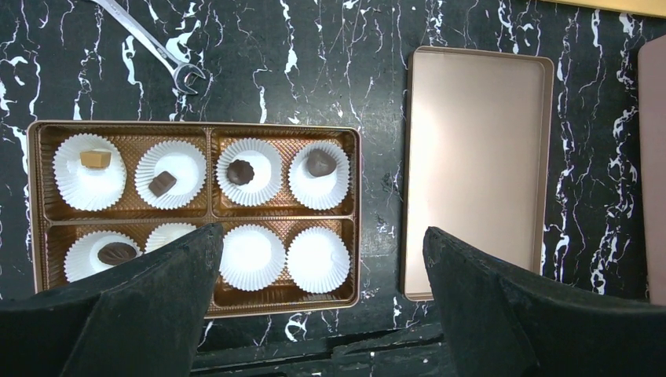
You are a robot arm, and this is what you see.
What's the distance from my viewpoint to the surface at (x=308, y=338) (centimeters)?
43.0
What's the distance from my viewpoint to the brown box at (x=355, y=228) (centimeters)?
37.8
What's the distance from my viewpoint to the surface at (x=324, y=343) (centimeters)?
43.5
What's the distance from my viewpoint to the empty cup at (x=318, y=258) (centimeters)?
39.2
